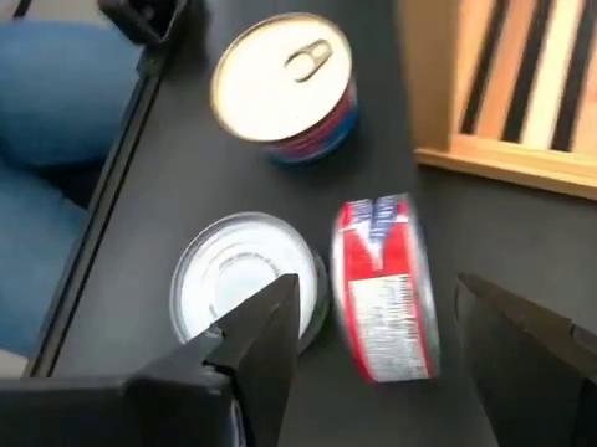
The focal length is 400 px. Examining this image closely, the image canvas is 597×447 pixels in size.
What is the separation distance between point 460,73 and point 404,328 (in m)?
0.18

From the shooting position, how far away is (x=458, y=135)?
0.23 m

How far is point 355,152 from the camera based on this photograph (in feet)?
0.87

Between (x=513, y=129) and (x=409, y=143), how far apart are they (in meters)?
0.06

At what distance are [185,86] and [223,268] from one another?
17.4 centimetres

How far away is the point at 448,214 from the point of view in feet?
0.77

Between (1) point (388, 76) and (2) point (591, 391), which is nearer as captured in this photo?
(2) point (591, 391)

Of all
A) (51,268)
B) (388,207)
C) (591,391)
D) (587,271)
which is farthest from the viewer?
(51,268)

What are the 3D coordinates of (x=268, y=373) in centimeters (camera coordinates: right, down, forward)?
(-0.5, 2.8, 7.5)

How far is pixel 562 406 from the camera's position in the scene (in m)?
0.06

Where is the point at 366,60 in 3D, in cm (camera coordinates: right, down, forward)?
(4.9, -11.6, 28.2)

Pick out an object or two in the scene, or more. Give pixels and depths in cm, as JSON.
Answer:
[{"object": "cream-lidded can", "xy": [290, 80], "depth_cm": 23.5}, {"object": "silver-lidded can", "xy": [245, 279], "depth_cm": 22.4}, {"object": "red-labelled tin", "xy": [387, 298], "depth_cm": 14.8}]

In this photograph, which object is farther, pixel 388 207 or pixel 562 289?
pixel 562 289

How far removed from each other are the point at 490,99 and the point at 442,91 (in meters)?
0.08

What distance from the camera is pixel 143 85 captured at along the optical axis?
0.34 meters

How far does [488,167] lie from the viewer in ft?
0.71

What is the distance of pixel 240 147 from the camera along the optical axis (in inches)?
11.68

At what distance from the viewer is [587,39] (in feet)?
0.76
